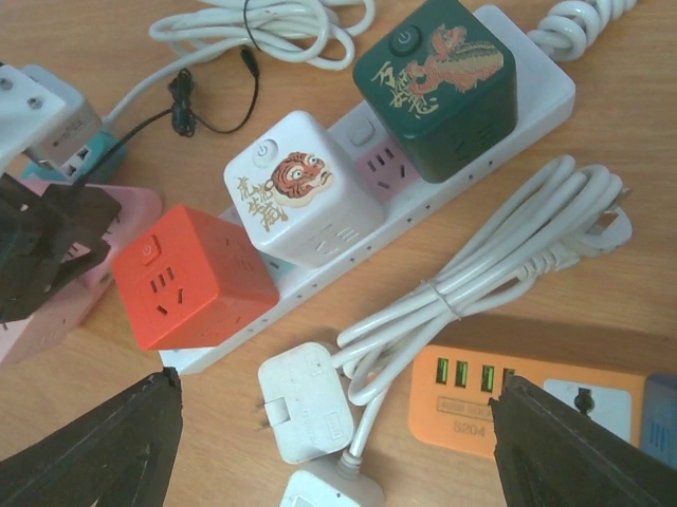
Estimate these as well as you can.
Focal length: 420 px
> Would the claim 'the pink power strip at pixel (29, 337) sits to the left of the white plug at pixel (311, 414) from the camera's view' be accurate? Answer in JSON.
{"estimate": "yes"}
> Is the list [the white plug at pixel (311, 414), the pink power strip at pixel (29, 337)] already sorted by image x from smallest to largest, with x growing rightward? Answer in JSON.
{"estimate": "no"}
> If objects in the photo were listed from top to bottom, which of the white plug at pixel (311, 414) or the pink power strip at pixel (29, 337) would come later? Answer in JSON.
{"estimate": "the white plug"}
